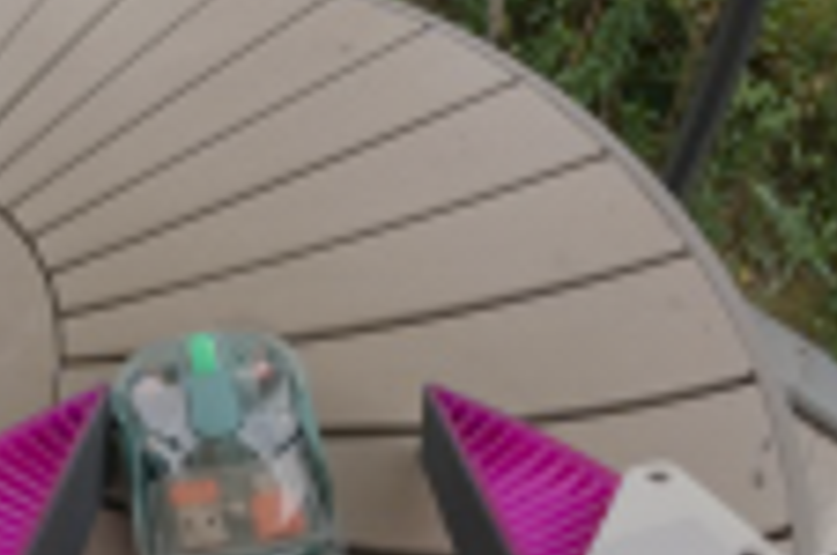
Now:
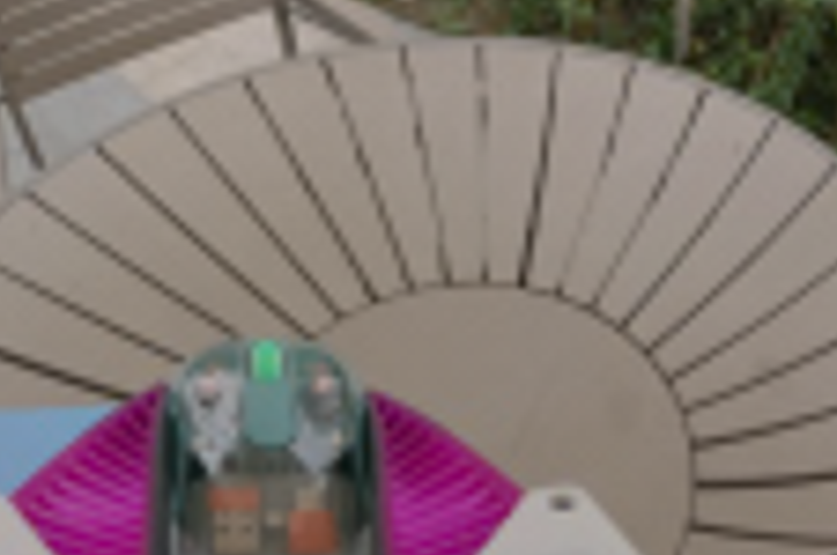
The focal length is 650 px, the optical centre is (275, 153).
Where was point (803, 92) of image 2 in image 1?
[633, 81]
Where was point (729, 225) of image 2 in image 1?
[287, 125]
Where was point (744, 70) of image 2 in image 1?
[559, 54]
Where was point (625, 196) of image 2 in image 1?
[149, 86]
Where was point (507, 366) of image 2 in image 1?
out of view
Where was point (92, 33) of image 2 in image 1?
out of view
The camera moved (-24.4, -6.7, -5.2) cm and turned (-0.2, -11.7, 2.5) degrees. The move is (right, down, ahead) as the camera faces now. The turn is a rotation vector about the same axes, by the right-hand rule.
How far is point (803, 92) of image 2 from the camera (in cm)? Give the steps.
Same point in image 1: (633, 81)
Lens distortion: too large to triangulate
Depth ≈ 119.5 cm
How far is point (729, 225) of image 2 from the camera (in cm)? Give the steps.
Same point in image 1: (287, 125)
Lens distortion: too large to triangulate
Depth ≈ 36.5 cm
